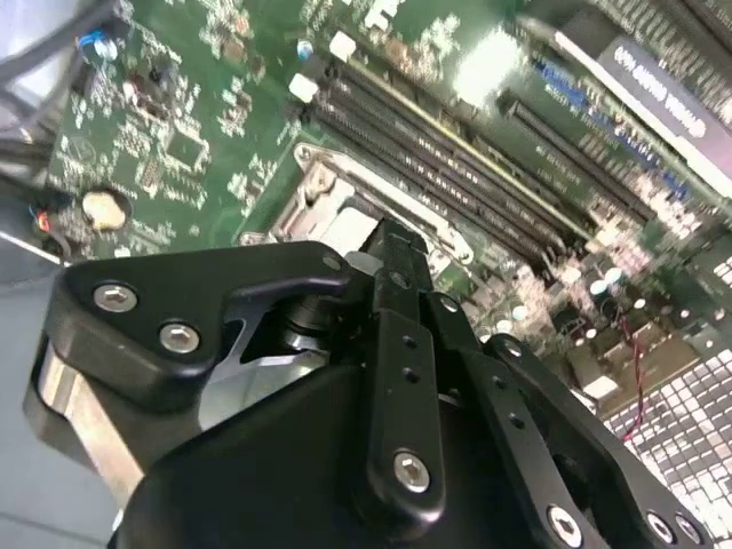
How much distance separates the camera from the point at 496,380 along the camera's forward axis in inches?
3.80

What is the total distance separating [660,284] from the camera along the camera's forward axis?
24.1cm

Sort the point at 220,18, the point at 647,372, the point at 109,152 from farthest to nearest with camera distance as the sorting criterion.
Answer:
the point at 647,372, the point at 109,152, the point at 220,18

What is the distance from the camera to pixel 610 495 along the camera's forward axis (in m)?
0.086

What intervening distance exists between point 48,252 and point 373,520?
0.244 meters

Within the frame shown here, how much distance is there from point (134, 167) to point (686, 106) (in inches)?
8.53

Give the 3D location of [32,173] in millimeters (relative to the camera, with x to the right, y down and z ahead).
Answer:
(-174, -51, 234)

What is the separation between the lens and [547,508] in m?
0.067

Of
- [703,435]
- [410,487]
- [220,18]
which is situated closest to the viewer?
[410,487]

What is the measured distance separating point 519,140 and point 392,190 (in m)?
0.060

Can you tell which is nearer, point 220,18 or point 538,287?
point 220,18

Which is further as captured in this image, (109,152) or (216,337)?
(109,152)

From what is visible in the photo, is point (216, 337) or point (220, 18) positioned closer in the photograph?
point (216, 337)

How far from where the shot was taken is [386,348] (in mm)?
89

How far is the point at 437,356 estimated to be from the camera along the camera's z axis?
0.109 m

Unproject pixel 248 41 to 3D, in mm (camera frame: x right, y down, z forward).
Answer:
(-46, -92, 180)

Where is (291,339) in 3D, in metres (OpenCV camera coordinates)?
(-0.018, 0.017, 0.112)

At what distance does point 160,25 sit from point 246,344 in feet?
0.480

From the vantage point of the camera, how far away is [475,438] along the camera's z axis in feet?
0.280

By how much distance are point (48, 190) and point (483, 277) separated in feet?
0.726

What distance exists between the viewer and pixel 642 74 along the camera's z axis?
0.117 meters

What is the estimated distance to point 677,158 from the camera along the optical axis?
130mm

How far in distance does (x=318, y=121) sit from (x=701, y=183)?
141 millimetres
